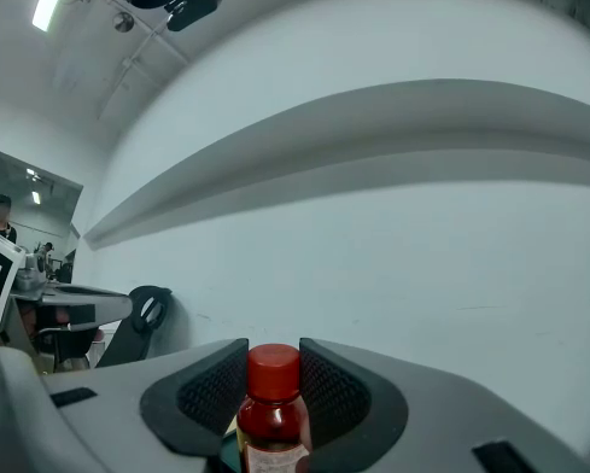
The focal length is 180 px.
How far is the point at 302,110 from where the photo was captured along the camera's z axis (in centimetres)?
38.7

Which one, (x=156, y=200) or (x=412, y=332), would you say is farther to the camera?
(x=156, y=200)

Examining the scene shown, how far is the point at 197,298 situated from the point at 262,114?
599 mm

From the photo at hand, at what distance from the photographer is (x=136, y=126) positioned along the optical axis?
1336 mm

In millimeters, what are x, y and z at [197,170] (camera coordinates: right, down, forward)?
(-352, -247, 592)

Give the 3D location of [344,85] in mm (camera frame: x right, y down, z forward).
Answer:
(117, -338, 343)

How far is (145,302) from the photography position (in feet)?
1.386

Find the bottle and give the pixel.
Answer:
(275, 419)

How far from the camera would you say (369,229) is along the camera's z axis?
1.328 ft

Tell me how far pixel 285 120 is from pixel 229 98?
304 mm

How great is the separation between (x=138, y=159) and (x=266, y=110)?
0.970m

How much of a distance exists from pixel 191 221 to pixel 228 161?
30.2 cm

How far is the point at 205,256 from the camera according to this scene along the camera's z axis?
58.1 centimetres

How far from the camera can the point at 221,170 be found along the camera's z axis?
23.81 inches

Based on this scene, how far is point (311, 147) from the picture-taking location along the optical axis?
1.693 feet

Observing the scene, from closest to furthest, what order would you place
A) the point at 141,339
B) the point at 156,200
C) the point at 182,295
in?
the point at 141,339 < the point at 182,295 < the point at 156,200

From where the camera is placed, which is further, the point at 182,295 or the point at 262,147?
the point at 182,295

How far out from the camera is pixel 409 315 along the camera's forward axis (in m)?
0.320
